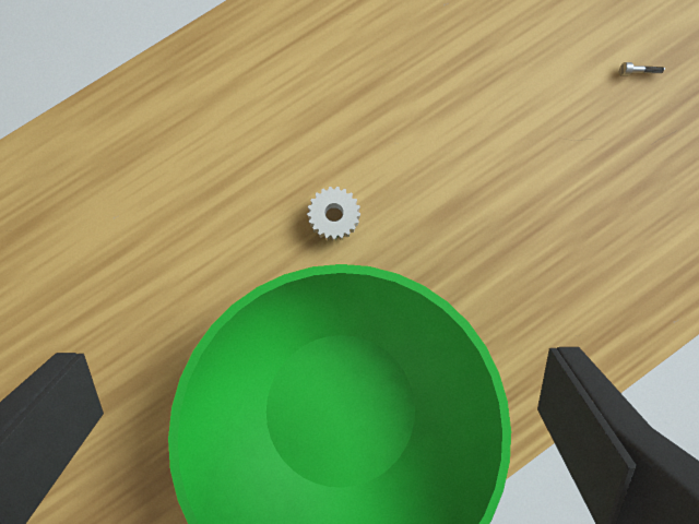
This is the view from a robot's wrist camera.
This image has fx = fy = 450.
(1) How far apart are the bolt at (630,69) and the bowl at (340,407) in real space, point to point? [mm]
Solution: roughly 190 millimetres
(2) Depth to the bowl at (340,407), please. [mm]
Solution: roughly 180 millimetres
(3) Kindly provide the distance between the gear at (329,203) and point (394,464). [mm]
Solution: roughly 107 millimetres
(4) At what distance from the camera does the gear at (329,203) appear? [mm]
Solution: roughly 180 millimetres
